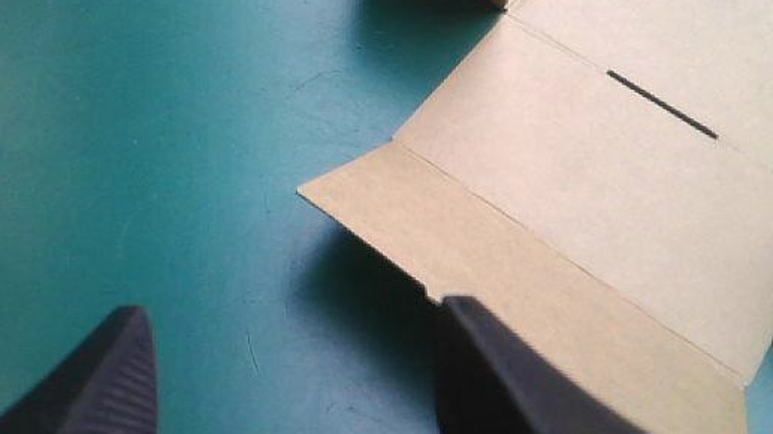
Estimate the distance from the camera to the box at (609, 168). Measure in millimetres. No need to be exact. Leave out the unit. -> 353
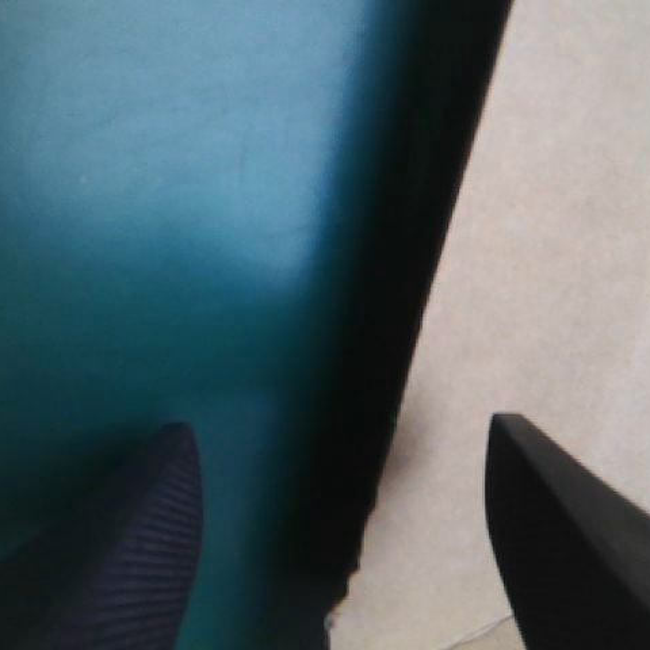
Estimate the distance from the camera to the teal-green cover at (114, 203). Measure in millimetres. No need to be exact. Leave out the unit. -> 110
